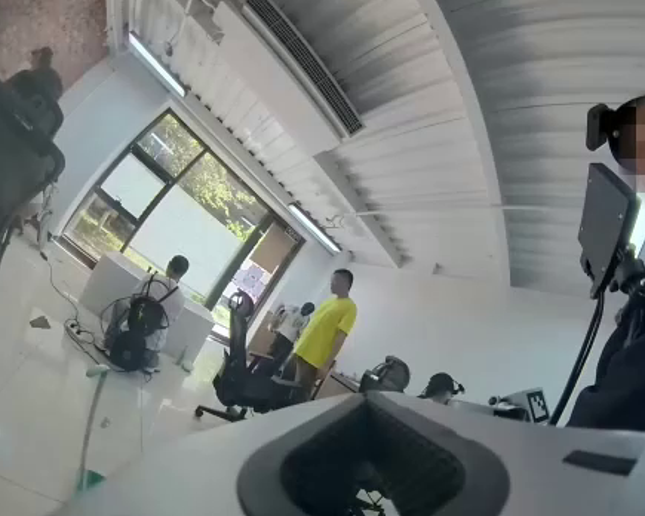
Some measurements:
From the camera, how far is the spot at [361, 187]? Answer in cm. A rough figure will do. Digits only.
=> 468
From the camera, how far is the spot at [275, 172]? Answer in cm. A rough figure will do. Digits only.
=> 647
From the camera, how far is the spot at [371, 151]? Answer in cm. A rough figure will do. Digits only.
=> 366
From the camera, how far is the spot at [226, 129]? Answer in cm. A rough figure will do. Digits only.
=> 569
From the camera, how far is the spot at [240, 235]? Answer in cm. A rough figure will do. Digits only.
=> 702
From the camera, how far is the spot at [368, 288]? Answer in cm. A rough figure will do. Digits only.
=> 680
